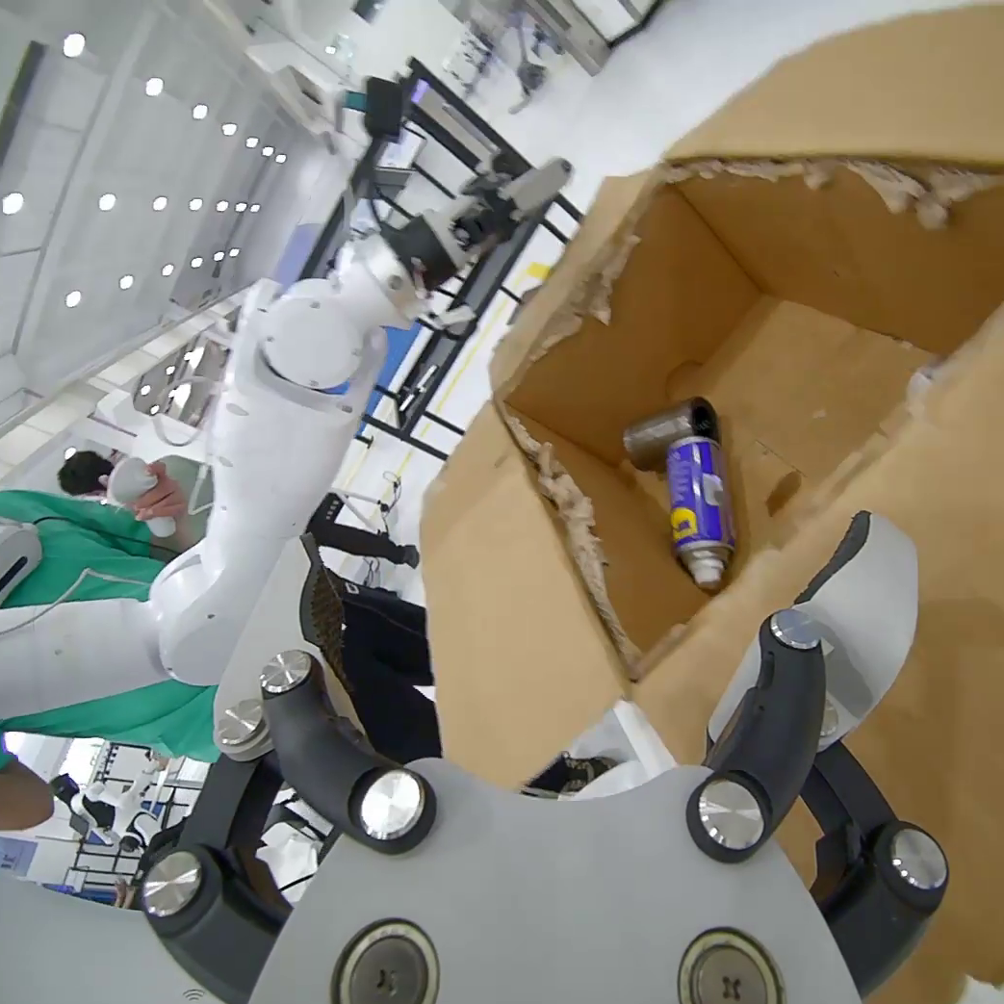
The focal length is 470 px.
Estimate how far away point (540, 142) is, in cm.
389.2
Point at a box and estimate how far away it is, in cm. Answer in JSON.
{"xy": [931, 189], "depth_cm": 17.2}
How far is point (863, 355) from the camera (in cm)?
32.4
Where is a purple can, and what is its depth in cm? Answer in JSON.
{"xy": [704, 534], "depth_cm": 33.7}
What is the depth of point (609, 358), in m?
0.409
